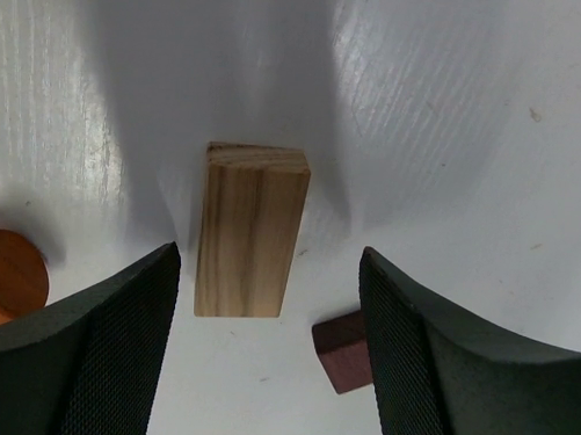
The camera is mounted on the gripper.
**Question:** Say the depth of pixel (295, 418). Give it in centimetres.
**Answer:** Approx. 22.4 centimetres

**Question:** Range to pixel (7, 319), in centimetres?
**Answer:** Approx. 12.7 centimetres

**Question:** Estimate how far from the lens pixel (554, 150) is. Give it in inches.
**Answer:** Approx. 6.0 inches

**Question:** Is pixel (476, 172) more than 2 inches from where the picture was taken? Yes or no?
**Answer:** Yes

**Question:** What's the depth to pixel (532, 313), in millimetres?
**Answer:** Approx. 203 millimetres

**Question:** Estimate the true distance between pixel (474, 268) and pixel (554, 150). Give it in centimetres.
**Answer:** Approx. 5.4 centimetres

